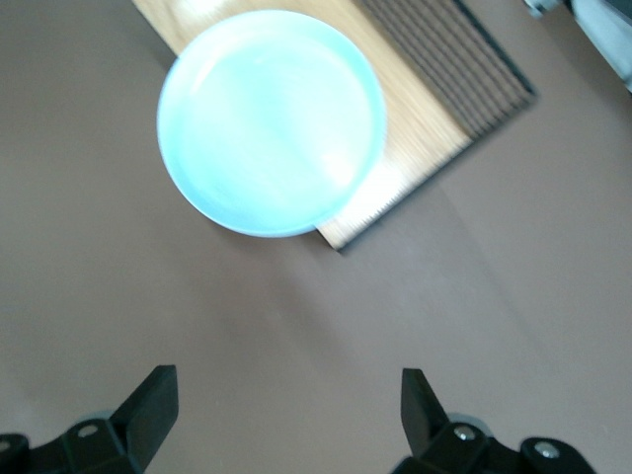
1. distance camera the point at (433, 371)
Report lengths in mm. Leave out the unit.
477
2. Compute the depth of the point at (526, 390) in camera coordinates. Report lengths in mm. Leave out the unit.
472
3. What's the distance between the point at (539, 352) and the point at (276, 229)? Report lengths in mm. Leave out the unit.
381
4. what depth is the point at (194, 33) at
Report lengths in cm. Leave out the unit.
33.3
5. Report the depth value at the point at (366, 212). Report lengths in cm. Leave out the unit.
32.3
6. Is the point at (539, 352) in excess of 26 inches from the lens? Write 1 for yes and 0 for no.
0
